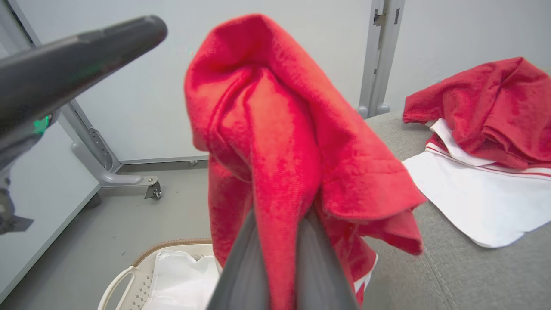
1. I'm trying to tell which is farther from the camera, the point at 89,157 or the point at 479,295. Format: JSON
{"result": "point at 89,157"}
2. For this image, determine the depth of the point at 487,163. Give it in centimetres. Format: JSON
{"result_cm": 24.5}
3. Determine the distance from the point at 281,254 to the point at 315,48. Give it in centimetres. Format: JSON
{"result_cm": 62.2}
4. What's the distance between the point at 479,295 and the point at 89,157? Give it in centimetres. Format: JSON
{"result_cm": 95.1}
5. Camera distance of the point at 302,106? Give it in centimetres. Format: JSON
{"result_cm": 8.7}
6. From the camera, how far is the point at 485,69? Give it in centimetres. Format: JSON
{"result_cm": 24.6}
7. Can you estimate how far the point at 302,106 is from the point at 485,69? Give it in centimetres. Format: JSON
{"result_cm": 30.3}
